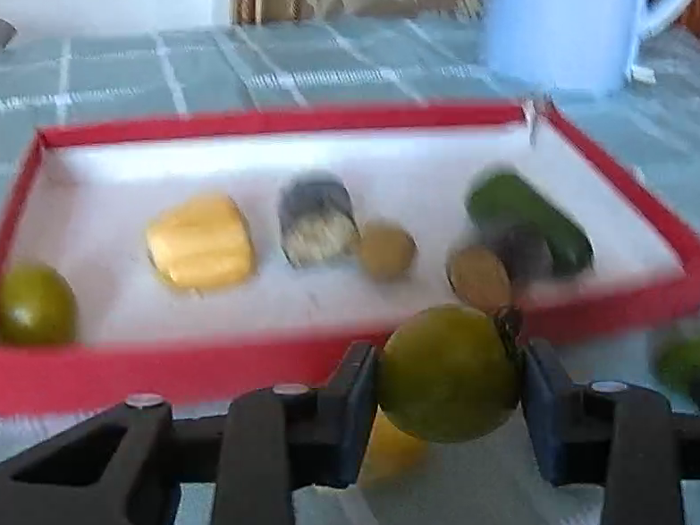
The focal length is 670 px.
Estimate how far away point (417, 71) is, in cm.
58.4
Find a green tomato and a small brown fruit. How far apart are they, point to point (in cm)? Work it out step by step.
Green tomato: pixel (449, 371), depth ≈ 13.5 cm
Small brown fruit: pixel (388, 250), depth ≈ 29.7 cm
Gap across the image ≈ 2.9 cm
Depth gap = 29.7 - 13.5 = 16.2 cm
Straight-line distance = sqrt(gap across the image^2 + depth gap^2) = sqrt(2.9^2 + 16.2^2) = 16.5 cm
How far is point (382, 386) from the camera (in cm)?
13.9
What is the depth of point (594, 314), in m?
0.270
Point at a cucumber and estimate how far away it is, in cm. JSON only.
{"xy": [529, 219], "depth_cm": 31.7}
